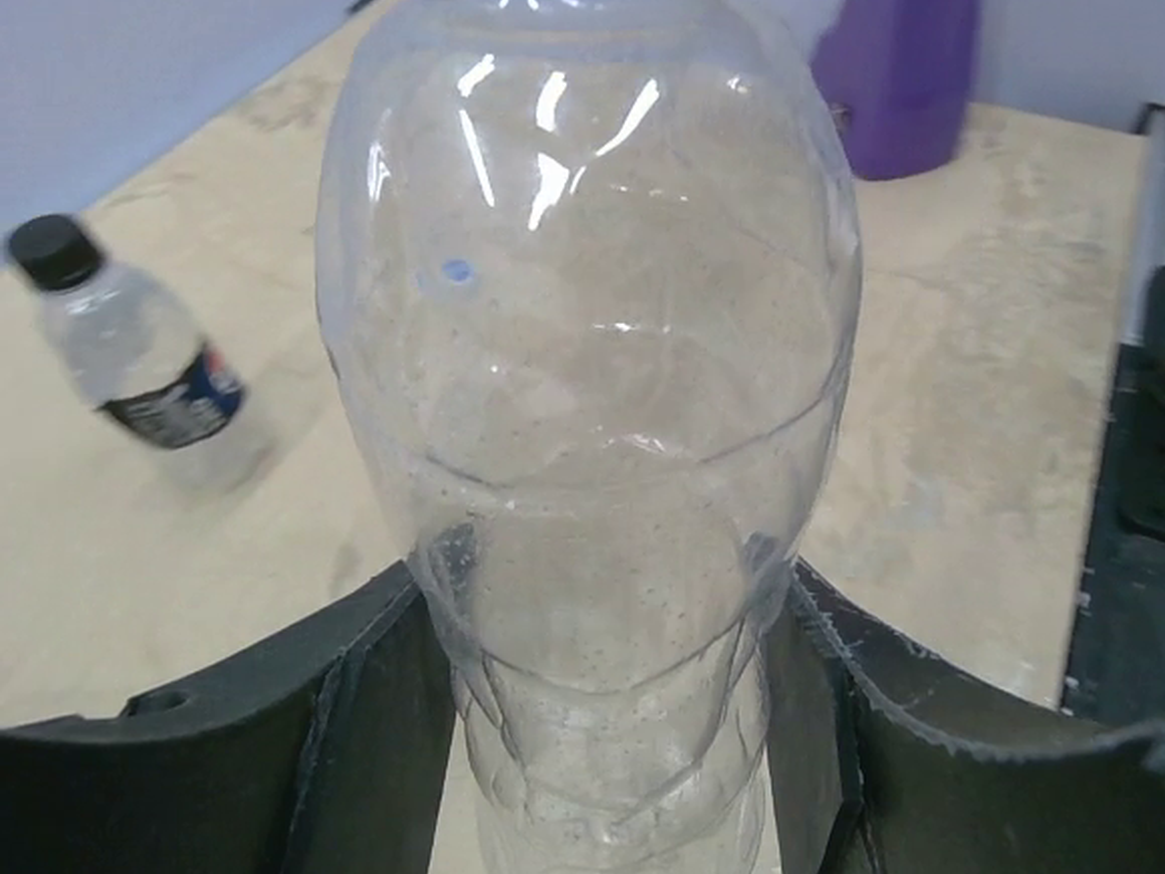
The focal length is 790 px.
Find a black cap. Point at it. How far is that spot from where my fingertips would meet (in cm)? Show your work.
Where the fingertips would meet: at (612, 551), depth ≈ 14.8 cm
Black cap: at (51, 246), depth ≈ 30.7 cm
Ahead = object depth − fingertip depth = 30.7 − 14.8 = 15.9 cm
Right of the fingertips ≈ -23.2 cm
Down from the fingertips ≈ -9.4 cm
Straight-line distance = √(ahead² + right² + down²) = √(15.9² + (-23.2)² + (-9.4)²) = 29.7 cm
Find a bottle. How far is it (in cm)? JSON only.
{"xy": [141, 360], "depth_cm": 34.5}
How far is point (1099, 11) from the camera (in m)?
0.564
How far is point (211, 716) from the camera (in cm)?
6.7
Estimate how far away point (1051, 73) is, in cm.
60.8
